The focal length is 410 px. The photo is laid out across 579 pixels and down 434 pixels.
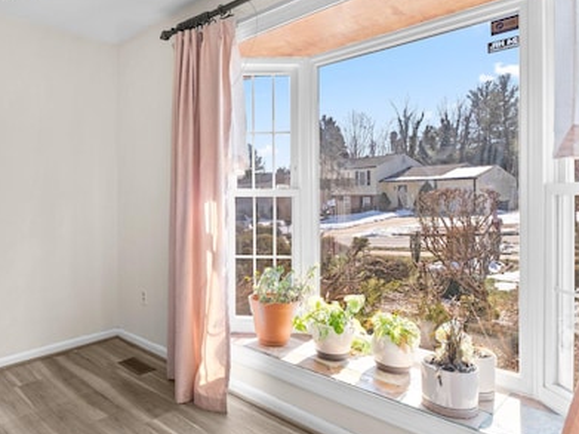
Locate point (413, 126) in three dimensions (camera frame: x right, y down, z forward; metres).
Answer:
(0.64, -0.49, 2.33)

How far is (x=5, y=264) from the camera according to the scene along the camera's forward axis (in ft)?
8.35

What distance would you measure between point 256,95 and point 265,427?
1904mm

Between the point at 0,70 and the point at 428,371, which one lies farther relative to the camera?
the point at 0,70

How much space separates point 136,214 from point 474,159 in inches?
87.7

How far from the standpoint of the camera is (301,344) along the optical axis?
2.46 m

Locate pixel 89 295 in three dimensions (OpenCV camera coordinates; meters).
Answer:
(-1.57, 0.62, 3.04)

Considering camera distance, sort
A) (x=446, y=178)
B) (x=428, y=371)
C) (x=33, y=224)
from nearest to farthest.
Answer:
(x=428, y=371) → (x=446, y=178) → (x=33, y=224)

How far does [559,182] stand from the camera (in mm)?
1828

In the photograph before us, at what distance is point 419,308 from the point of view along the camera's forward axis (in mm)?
2315

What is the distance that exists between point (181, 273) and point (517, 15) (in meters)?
2.04

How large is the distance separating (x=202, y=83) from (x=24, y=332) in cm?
212

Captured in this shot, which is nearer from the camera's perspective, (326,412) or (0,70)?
(326,412)

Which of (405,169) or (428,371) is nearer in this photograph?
(428,371)

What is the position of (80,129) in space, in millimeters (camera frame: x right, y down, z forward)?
(-1608, -672, 2920)

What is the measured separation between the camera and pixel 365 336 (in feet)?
7.79

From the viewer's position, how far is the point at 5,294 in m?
2.55

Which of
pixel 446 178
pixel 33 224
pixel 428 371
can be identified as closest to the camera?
pixel 428 371

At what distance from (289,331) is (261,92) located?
1479 millimetres

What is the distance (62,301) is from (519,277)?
2834 millimetres

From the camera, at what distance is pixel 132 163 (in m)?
3.03

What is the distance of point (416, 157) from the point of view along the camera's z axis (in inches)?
91.6

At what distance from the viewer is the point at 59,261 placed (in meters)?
2.85
